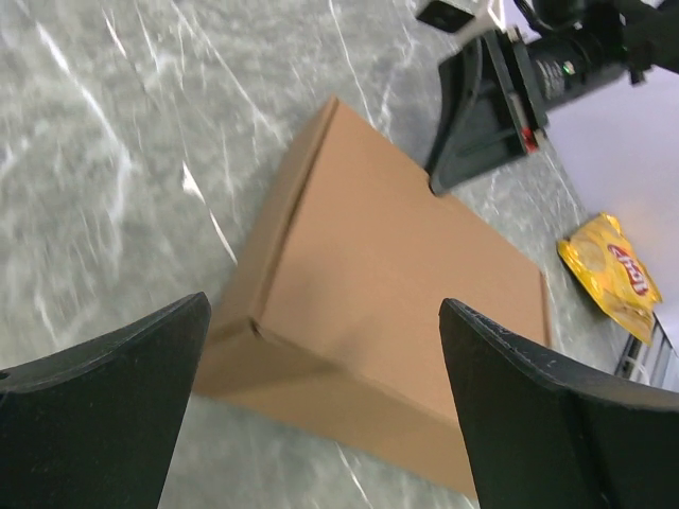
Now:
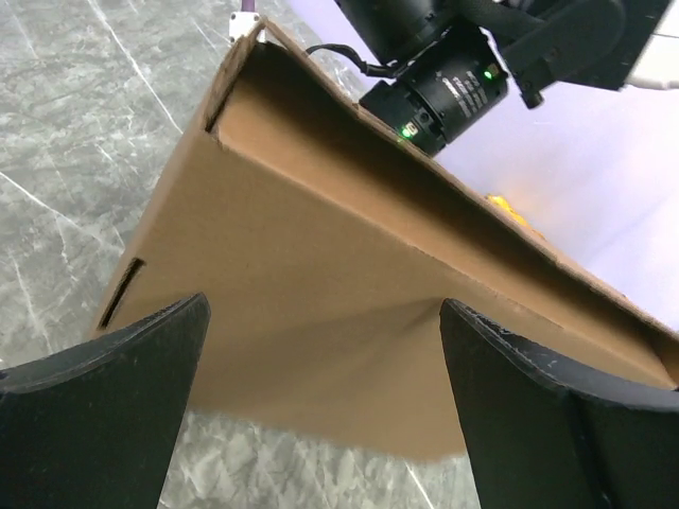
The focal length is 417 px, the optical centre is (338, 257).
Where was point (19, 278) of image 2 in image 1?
[224, 147]
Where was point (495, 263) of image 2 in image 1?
moved
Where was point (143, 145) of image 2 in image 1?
[323, 74]
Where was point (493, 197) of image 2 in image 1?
[607, 216]
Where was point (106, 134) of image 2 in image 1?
[299, 56]
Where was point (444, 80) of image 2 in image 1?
moved
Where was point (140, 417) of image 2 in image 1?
on the gripper
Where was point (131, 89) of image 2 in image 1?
[323, 24]
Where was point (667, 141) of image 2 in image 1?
out of view
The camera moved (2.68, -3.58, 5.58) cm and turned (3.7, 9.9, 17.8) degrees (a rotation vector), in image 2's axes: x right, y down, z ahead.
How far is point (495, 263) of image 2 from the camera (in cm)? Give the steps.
Match in image 1: it moved, so can't triangulate
Depth ≈ 16.5 cm
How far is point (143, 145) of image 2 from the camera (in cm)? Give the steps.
Match in image 1: (323, 74)
Lens distortion: small
Corrected for the turn = (323, 74) rotated by (-3.7, -9.9, -17.8) degrees = (200, 124)
Disparity in x = 200 - 143 = 57 px
Pixels from centre = 200 - 338 = -138 px
Depth = (focal length · move right - pixels from centre · move ahead) / disparity = (417 · 2.68 - (-138) · 5.58) / 57 = (1117.56 - (-770.04)) / 57 = 1887.6 / 57 = 33.1 cm
